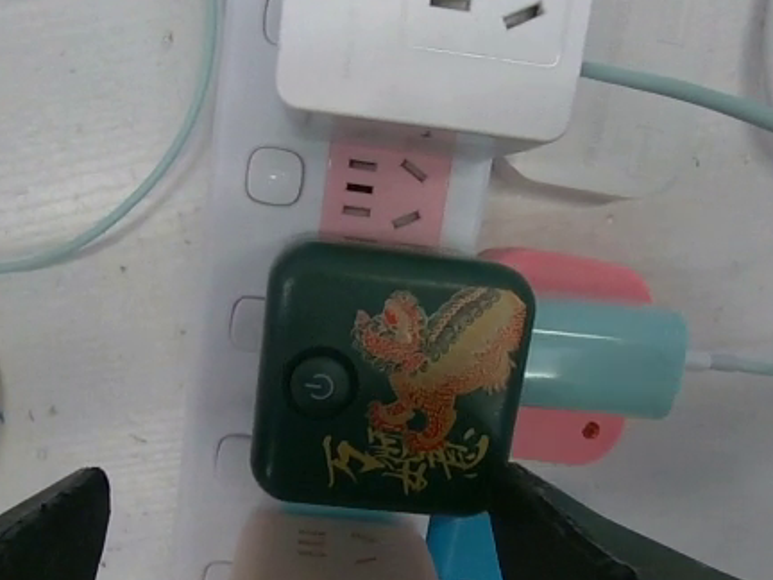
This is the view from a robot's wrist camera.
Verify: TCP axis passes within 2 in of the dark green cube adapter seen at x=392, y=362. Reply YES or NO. YES
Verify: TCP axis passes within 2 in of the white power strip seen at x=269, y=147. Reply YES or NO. YES
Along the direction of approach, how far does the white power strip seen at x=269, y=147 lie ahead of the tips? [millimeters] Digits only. 89
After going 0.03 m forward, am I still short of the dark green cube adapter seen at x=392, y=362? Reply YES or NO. NO
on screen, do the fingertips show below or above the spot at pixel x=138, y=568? above
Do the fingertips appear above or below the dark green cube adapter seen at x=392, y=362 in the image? below
